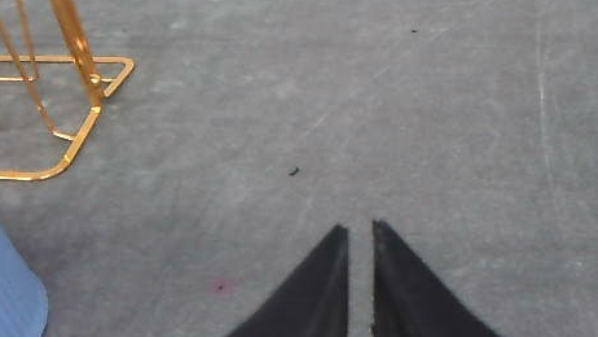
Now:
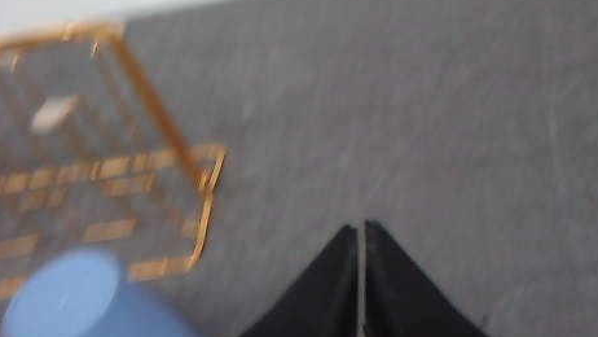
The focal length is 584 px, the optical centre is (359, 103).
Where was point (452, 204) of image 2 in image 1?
[408, 153]
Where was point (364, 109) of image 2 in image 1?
[317, 45]
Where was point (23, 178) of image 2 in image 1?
out of view
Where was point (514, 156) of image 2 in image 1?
[492, 114]
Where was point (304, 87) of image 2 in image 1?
[251, 15]
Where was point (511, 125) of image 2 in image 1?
[492, 82]
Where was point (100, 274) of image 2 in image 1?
out of view
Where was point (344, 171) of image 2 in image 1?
[279, 103]
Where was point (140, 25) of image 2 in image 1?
out of view
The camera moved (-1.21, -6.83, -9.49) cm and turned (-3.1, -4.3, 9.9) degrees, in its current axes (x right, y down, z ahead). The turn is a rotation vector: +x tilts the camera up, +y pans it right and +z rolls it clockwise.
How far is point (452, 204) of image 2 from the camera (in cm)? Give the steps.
In image 1: (408, 153)
Lens distortion: small
Corrected for the turn = (408, 153) rotated by (3.1, 4.3, -9.9) degrees = (457, 109)
Parallax in y = 109 - 204 = -95 px
Pixels from centre = 109 - 103 = 6 px
Depth = (focal length · move down - pixels from centre · move ahead) / parallax = (584 · (-6.83) - 6 · (-9.49)) / (-95) = (-3988.72 - (-56.94)) / (-95) = -3931.78 / (-95) = 41.4 cm
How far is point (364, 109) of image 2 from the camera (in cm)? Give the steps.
In image 1: (317, 45)
Lens distortion: small
Corrected for the turn = (317, 45) rotated by (3.1, 4.3, -9.9) degrees = (348, 18)
Parallax in y = 18 - 109 = -91 px
Pixels from centre = 18 - 103 = -85 px
Depth = (focal length · move down - pixels from centre · move ahead) / parallax = (584 · (-6.83) - (-85) · (-9.49)) / (-91) = (-3988.72 - 806.65) / (-91) = -4795.37 / (-91) = 52.7 cm
